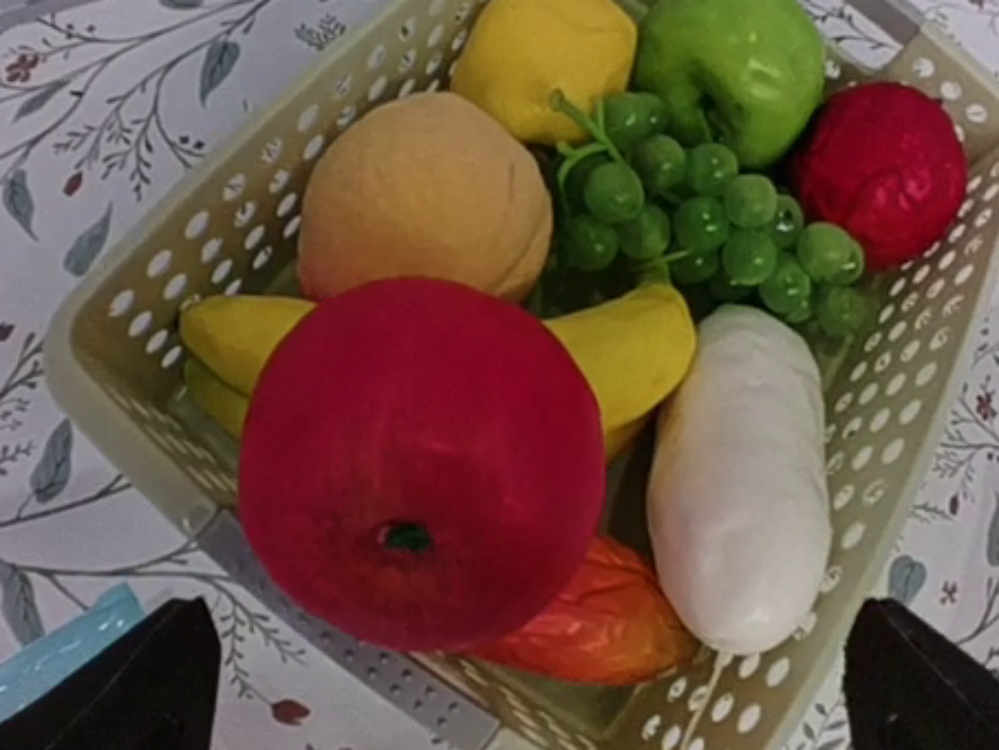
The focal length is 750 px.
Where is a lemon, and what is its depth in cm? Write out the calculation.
Pixel: (541, 49)
Opposite edges: (483, 7), (601, 96)
Size in pixels = sqrt((601 - 483)^2 + (96 - 7)^2) = 148 px
Physical size ≈ 5.0 cm
Depth = focal length * physical size / size in pixels = 750 * 5.0 / 148 = 25.3 cm
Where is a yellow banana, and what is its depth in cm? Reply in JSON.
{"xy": [636, 347], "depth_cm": 20.3}
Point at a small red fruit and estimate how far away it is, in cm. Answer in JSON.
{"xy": [885, 166], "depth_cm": 24.9}
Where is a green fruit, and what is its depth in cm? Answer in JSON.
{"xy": [731, 60], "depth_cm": 25.3}
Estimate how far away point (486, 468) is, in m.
0.121
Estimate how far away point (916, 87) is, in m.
0.277
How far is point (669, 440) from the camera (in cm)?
20.8
